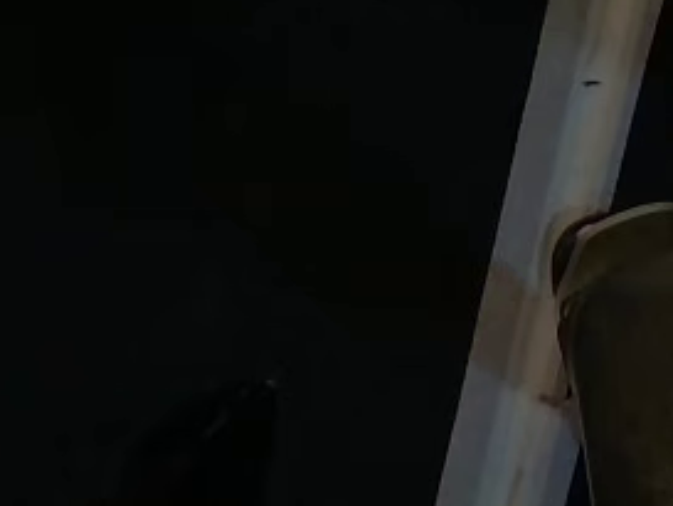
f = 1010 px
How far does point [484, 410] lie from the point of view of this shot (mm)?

About 553 mm.

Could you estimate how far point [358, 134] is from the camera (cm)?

55.2 cm, roughly.

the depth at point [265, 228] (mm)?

Maybe 562 mm.

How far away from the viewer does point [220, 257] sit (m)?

Its depth is about 0.566 m.

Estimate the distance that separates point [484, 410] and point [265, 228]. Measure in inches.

approx 6.1 in

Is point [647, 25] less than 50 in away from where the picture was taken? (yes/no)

yes

